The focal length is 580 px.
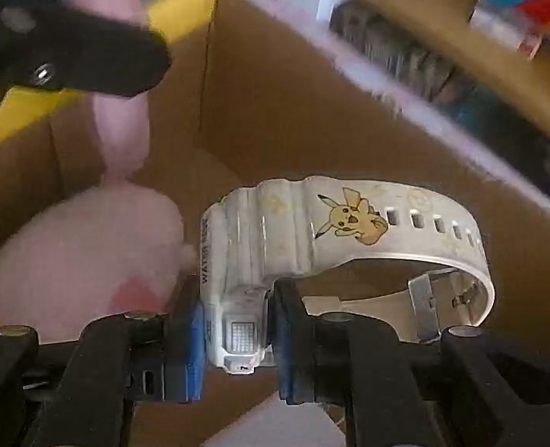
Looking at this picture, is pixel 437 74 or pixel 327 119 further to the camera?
pixel 437 74

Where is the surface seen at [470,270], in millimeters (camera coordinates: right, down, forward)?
(45, 12, 130)

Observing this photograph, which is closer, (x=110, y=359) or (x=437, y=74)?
(x=110, y=359)

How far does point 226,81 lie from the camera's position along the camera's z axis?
0.929ft

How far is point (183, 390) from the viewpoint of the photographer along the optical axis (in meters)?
0.10

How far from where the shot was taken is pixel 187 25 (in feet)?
0.82

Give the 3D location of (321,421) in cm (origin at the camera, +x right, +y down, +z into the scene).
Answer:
(2.0, 8.3, 23.5)

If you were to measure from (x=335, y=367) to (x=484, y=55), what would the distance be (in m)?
0.34

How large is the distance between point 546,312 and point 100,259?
0.18 m

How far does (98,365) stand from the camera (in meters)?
0.08

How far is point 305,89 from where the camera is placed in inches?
9.79

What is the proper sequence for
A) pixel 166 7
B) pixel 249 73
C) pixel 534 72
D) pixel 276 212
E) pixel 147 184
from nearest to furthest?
pixel 276 212 → pixel 166 7 → pixel 249 73 → pixel 147 184 → pixel 534 72

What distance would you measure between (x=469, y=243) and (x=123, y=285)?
0.417ft

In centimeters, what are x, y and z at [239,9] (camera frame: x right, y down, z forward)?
(-1.5, -9.5, 24.7)

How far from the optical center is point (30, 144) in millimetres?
222

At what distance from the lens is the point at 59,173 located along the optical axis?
25.0 centimetres

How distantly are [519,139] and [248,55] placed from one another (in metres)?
0.28

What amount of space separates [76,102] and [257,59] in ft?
0.28

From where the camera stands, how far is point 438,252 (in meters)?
0.12

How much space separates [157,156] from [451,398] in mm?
251

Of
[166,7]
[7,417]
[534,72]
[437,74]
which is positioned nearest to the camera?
[7,417]

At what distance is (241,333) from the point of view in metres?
0.13
